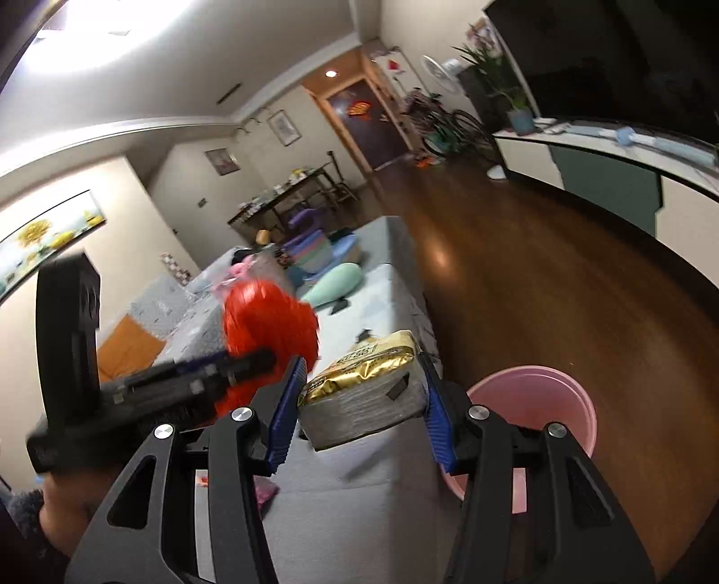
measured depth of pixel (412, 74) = 2.87 metres.
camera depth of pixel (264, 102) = 3.61 metres.
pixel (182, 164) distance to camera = 2.85 metres.
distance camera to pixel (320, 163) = 4.46 metres.
